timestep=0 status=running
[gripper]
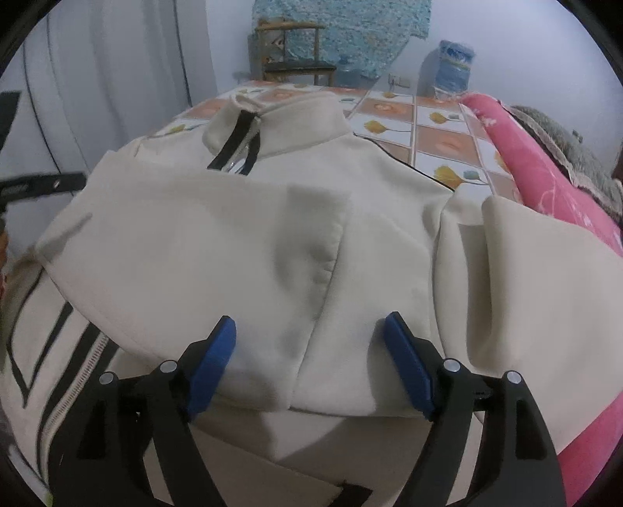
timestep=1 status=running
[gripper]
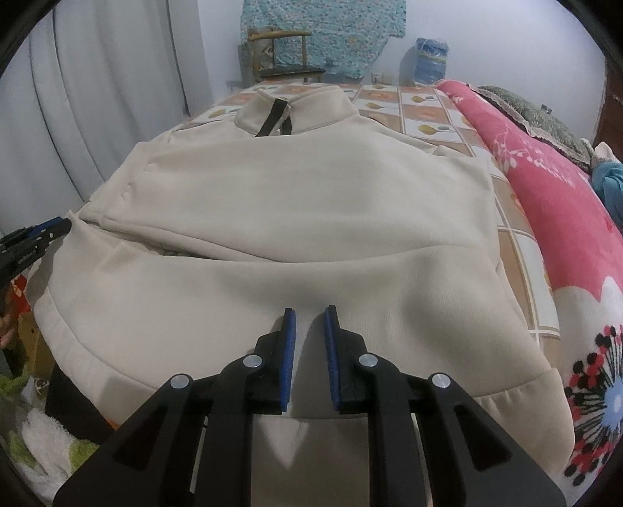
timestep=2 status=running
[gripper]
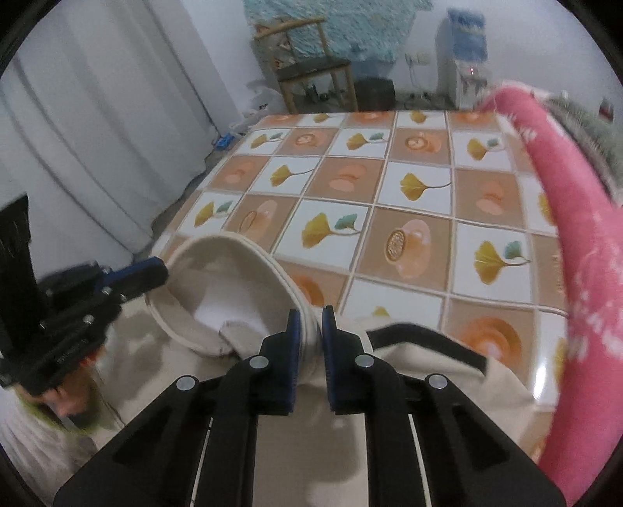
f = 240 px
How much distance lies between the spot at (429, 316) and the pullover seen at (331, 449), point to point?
approximately 14.1 centimeters

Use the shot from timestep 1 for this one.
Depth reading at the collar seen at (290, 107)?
approximately 26.3 centimeters

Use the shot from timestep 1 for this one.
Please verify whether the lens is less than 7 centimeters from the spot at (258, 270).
no

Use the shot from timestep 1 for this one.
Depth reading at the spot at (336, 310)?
approximately 11.1 centimeters

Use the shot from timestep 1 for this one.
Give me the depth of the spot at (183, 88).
approximately 137.0 centimeters

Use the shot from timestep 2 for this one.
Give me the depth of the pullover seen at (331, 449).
approximately 13.2 centimeters

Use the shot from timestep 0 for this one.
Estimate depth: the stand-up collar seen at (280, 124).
approximately 20.4 centimeters

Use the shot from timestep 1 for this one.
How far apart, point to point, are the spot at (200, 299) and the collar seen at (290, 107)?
approximately 25.8 centimeters

